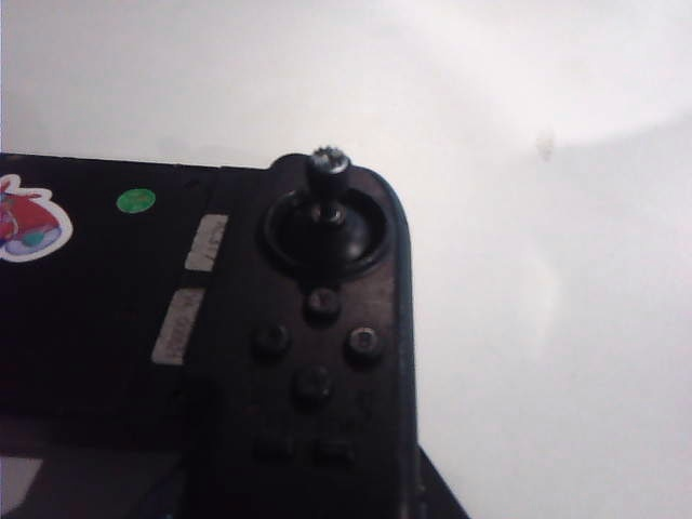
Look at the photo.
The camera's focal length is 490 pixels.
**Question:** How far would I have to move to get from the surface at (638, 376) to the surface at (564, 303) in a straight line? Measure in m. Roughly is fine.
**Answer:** 0.03

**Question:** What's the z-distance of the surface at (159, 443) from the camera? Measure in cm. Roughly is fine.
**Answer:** 10

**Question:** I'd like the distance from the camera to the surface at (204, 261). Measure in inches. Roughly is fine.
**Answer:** 5

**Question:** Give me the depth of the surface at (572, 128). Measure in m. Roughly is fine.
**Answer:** 0.20

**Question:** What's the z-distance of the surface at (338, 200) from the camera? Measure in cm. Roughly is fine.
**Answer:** 12

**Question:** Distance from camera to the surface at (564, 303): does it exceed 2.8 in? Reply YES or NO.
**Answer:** YES

